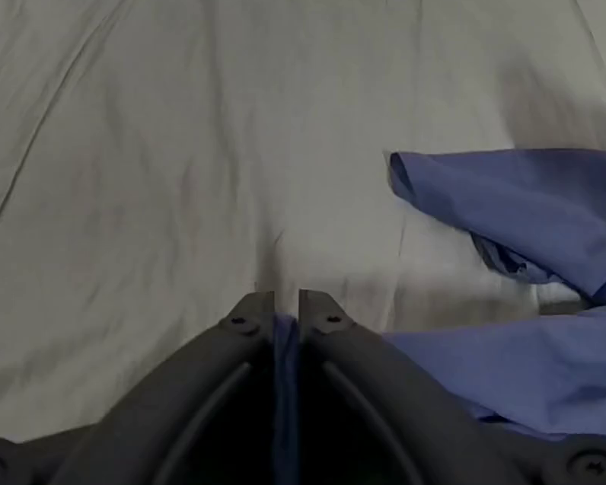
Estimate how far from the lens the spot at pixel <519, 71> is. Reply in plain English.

The spot at pixel <519, 71> has a depth from the camera of 34 centimetres.

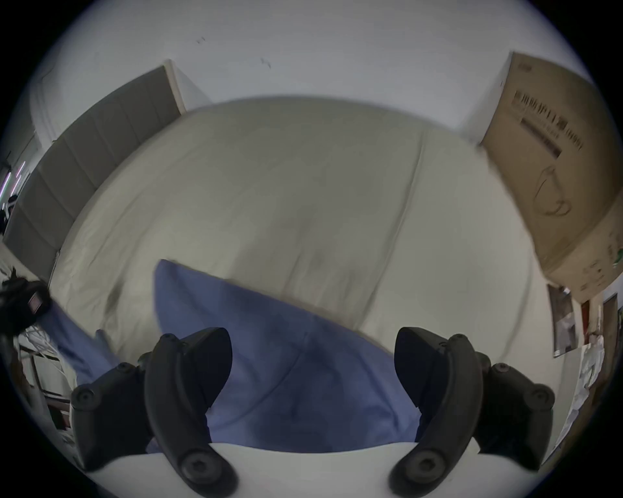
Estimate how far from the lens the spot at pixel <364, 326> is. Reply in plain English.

The spot at pixel <364, 326> has a depth from the camera of 16 centimetres.

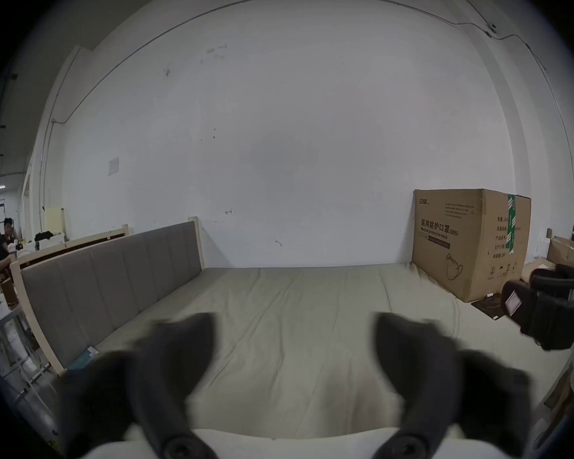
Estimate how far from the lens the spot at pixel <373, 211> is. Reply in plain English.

The spot at pixel <373, 211> has a depth from the camera of 111 centimetres.

